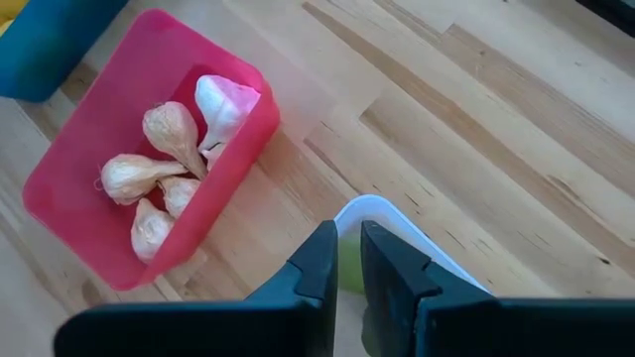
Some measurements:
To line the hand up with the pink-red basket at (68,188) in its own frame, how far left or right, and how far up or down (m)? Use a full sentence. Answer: The alignment correction needed for the pink-red basket at (68,188) in gripper coordinates is 0.225 m to the left and 0.046 m down.
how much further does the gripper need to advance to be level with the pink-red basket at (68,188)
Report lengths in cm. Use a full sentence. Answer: Projected onto the approach axis, the distance from the fingertips to the pink-red basket at (68,188) comes to 15.0 cm.
